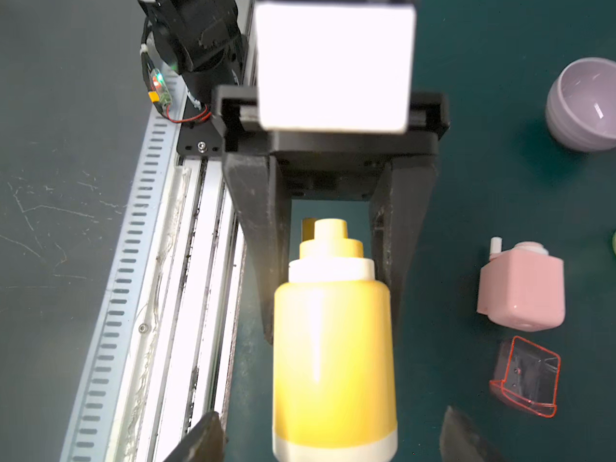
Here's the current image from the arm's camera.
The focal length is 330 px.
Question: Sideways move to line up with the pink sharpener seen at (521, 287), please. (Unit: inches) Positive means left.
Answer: -7

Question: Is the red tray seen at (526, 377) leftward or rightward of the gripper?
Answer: right

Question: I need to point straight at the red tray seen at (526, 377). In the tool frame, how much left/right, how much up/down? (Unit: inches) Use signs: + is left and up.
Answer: -9, -8

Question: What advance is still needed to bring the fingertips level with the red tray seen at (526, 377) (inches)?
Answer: 8

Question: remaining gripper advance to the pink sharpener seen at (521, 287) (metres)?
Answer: 0.21

